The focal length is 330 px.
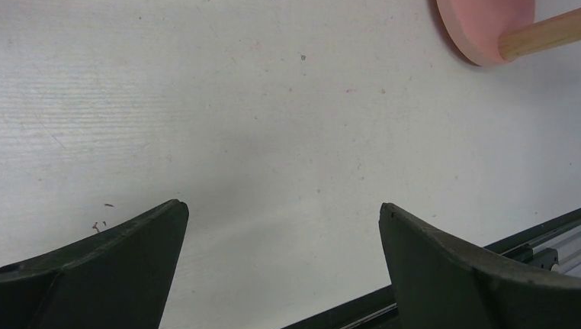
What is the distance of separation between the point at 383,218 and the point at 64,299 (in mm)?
115

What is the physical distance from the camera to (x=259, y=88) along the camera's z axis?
0.856 ft

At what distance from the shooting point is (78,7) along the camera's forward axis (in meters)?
0.203

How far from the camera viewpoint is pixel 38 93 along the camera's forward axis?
0.192 meters

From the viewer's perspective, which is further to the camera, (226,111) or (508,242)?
(508,242)

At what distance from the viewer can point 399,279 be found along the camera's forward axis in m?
0.120

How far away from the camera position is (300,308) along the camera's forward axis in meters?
0.276

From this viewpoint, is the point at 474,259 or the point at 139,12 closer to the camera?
the point at 474,259

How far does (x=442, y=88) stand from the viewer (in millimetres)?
369

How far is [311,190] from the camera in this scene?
0.283 m

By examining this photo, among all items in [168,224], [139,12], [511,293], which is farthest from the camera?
[139,12]

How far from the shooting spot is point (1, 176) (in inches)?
7.21

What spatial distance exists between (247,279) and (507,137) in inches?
15.32

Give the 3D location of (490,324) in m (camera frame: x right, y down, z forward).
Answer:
(0.040, 0.032, 0.064)

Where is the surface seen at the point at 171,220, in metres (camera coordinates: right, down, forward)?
(-0.048, 0.022, 0.132)

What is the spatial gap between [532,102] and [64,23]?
0.553 metres

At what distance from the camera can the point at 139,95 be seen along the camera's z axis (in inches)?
8.61

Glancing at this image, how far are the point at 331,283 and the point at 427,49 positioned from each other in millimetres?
265

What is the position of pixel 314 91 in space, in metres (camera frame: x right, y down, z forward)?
(0.021, -0.062, 0.286)

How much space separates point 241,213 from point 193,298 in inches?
2.73

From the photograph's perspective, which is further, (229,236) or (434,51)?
(434,51)

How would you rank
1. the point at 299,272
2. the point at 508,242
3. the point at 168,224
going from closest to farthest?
the point at 168,224
the point at 299,272
the point at 508,242

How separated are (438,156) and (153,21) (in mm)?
305
